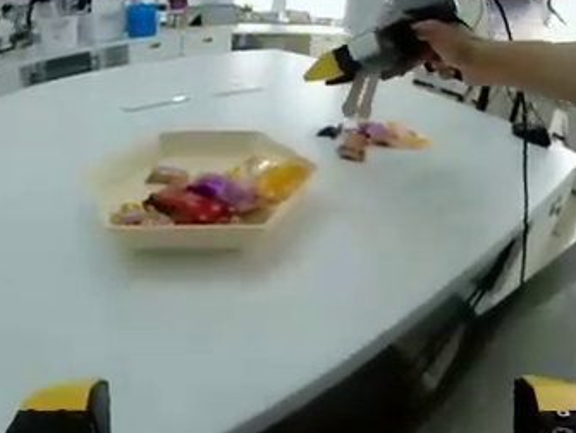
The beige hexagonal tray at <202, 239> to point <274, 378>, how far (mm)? around 115 mm
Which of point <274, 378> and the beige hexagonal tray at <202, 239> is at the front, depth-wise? point <274, 378>
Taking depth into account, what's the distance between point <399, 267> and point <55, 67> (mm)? around 3532 mm
